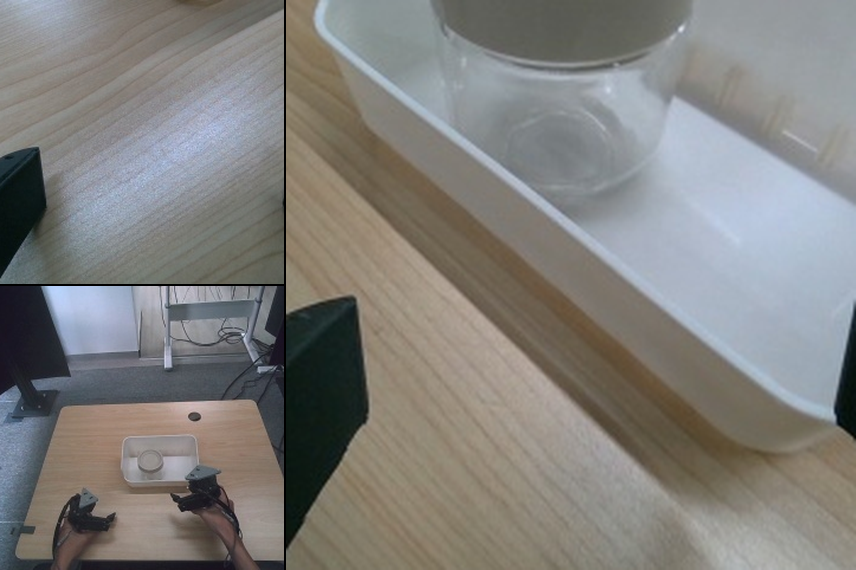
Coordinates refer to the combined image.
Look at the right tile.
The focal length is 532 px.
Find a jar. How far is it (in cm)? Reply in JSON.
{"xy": [562, 117], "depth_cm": 15.8}
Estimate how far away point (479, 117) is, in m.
0.169
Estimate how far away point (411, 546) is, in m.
0.142
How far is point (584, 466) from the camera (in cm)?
15.5
